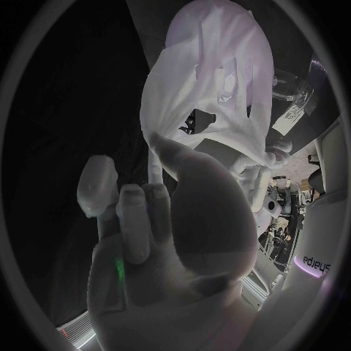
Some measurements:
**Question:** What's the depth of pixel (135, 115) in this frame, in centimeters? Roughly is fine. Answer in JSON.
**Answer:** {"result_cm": 65}

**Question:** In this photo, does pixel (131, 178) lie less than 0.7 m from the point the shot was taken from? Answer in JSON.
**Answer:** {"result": false}

